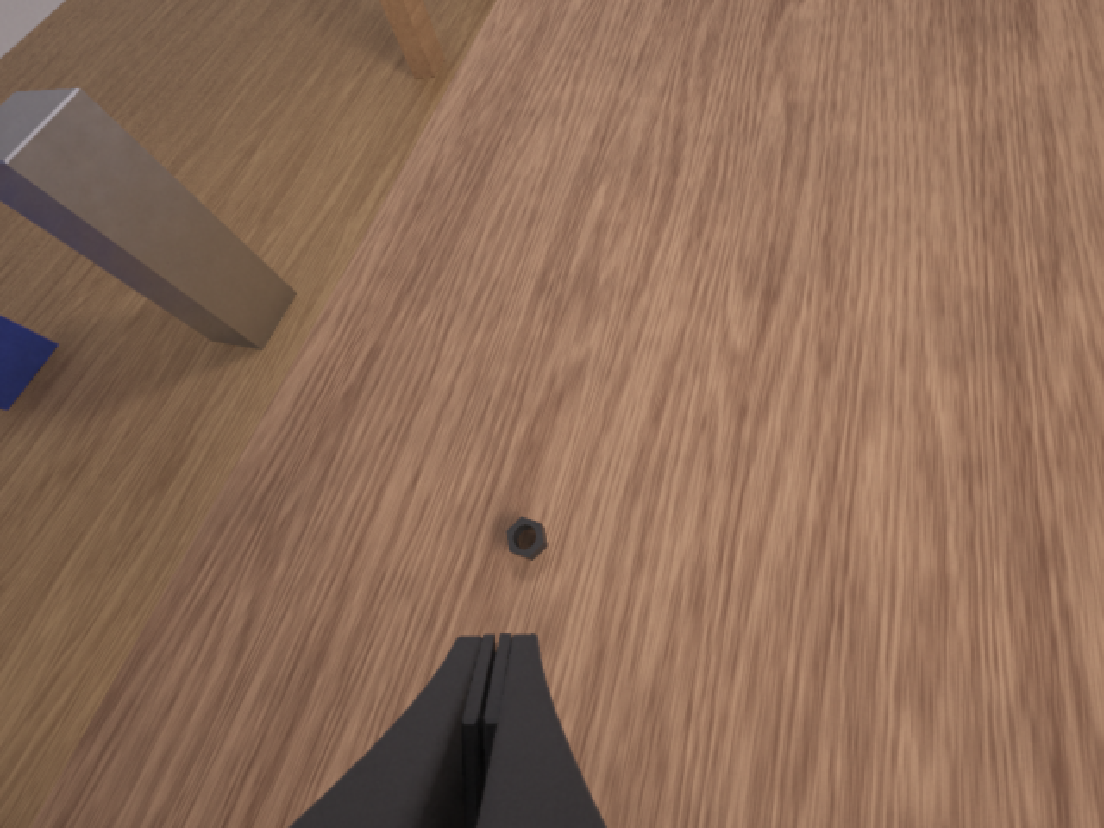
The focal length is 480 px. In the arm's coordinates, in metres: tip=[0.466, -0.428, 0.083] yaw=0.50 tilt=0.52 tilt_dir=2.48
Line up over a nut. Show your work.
Nut: at (520, 530)
Going straight down, the gripper lands at: (599, 656)
Offset right in the picture ≈ -0.039 m
Offset up in the picture ≈ 0.062 m
Picture right, in the arm's axes = (cos(yaw), sin(yaw)) = (cos(0.50), sin(0.50)) = (0.878, 0.479)
Picture up, in the arm's axes = (-sin(yaw), cos(yaw)) = (-0.479, 0.878)
Move = offset right * picture right + offset up * picture up = -0.039 * (0.878, 0.479) + 0.062 * (-0.479, 0.878) = (-0.064, 0.036) m
Target = tip + move = (0.466, -0.428) + (-0.064, 0.036) = (0.402, -0.392) m
Length of the move = sqrt((-0.064)^2 + 0.036^2) = 0.073 m
Lined up to begin with (within 0.02 m)? 0.073 >= 0.02, so no
